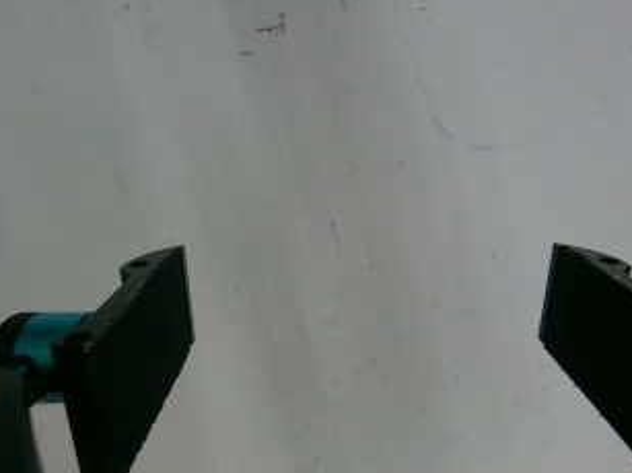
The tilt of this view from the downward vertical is 11 degrees.
